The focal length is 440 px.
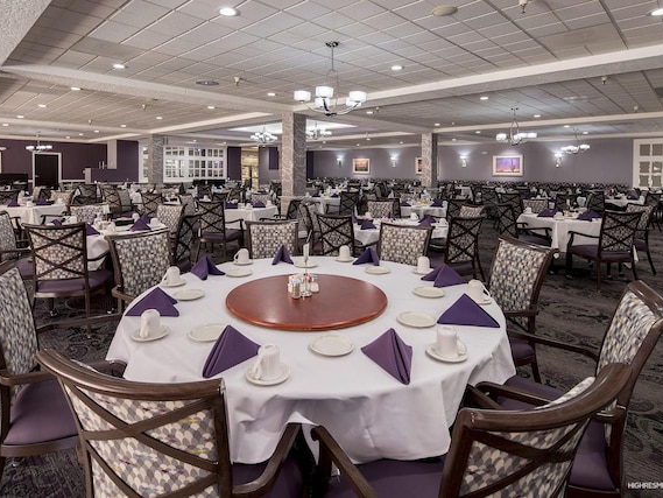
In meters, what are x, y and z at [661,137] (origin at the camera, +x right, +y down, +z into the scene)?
(12.04, -4.09, 16.42)

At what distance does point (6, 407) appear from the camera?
1631 millimetres

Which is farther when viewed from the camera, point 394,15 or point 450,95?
point 450,95

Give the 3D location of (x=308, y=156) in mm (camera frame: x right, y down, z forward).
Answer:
(-1502, -5877, 28177)

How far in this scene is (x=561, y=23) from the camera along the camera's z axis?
506 cm

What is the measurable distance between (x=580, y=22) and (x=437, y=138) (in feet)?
35.9

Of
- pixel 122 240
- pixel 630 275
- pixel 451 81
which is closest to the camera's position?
pixel 122 240

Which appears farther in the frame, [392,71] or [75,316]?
[392,71]

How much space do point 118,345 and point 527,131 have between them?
16.1m

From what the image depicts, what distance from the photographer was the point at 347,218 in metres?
4.75

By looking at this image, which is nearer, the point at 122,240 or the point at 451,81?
the point at 122,240

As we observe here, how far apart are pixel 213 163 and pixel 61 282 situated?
843 inches

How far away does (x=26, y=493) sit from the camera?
1911 millimetres

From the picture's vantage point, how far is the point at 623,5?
4.52 m

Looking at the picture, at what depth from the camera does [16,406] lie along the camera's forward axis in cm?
171

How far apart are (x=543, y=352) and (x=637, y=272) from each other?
4.14 meters

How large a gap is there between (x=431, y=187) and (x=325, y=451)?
47.8ft

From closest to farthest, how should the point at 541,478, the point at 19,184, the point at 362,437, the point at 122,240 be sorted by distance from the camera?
1. the point at 541,478
2. the point at 362,437
3. the point at 122,240
4. the point at 19,184

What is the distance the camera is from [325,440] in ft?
4.18

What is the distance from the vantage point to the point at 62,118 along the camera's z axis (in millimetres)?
13300

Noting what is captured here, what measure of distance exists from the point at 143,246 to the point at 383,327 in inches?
77.2

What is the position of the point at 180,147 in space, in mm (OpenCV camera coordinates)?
(-7745, -5175, 22376)

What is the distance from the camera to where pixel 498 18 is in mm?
4864
